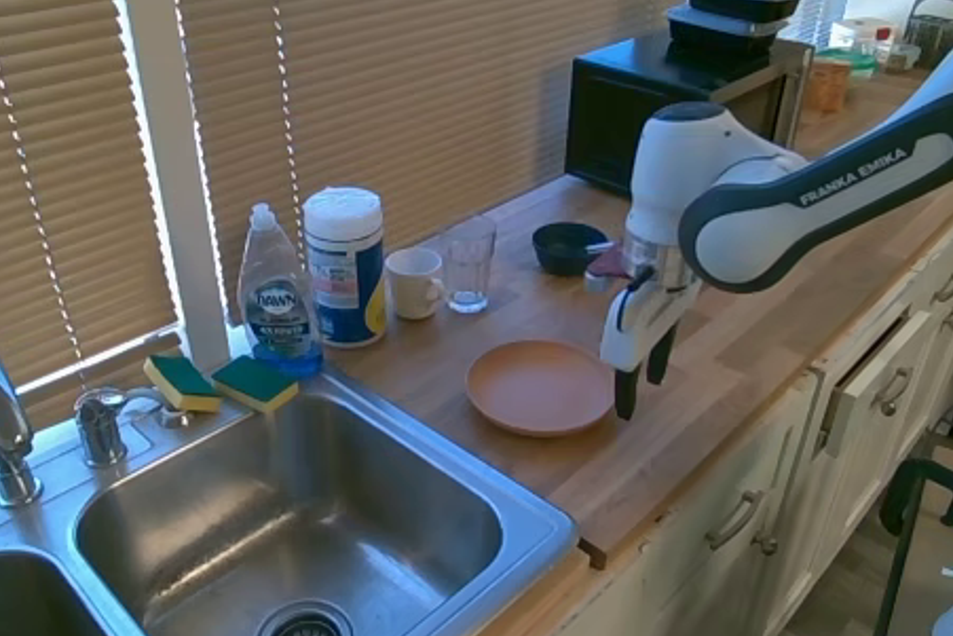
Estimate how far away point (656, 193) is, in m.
0.831
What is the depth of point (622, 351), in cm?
86.3
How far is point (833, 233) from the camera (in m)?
0.694
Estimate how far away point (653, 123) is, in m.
0.825
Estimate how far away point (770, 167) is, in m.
0.771
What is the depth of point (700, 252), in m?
0.743
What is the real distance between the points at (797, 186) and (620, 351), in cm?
24.9
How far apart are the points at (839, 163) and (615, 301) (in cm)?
25.4
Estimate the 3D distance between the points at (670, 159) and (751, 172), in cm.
7.7
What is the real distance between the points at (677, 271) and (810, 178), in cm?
19.8
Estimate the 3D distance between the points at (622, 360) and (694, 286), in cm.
17.1
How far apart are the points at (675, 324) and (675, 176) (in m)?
0.232
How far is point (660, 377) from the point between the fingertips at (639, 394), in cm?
4.1
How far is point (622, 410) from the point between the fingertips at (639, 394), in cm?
4.8
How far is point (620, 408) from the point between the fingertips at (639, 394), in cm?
4.9
